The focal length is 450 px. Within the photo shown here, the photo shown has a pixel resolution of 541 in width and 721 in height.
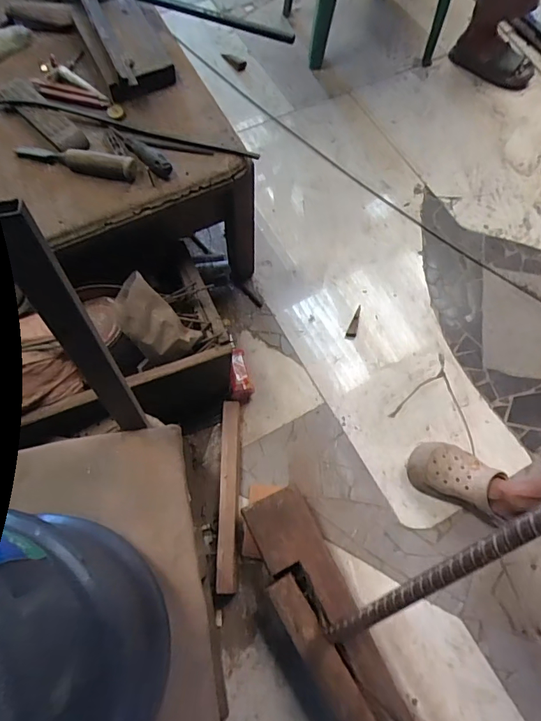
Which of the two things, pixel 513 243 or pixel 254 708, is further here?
pixel 513 243

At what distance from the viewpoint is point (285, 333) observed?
3.707 feet

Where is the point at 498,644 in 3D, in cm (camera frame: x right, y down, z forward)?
(44.9, 56.1, 88.6)

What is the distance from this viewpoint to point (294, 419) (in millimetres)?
1045

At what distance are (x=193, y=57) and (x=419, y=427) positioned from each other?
138.4 centimetres

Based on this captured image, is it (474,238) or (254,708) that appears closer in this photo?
(254,708)

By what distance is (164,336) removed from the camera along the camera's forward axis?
793mm

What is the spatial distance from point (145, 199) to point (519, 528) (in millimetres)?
724

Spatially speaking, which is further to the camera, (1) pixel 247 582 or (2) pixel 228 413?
(2) pixel 228 413

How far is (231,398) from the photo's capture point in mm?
1040

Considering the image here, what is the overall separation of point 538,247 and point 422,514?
0.839m

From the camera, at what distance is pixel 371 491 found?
3.261ft

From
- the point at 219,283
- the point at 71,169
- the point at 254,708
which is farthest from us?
the point at 219,283

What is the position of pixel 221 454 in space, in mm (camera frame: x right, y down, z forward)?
(-110, 209, 999)

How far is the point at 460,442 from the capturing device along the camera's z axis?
3.392 ft

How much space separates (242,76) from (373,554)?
1.465 m

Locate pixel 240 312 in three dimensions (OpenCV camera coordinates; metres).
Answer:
(-0.075, -0.122, 1.138)

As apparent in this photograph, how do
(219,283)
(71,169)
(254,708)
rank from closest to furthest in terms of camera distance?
1. (71,169)
2. (254,708)
3. (219,283)

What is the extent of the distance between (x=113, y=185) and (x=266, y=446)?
0.610m

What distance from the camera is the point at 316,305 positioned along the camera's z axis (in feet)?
3.812

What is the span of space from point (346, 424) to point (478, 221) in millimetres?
744

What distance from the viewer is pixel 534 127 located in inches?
57.95

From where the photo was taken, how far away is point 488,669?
87.4 centimetres
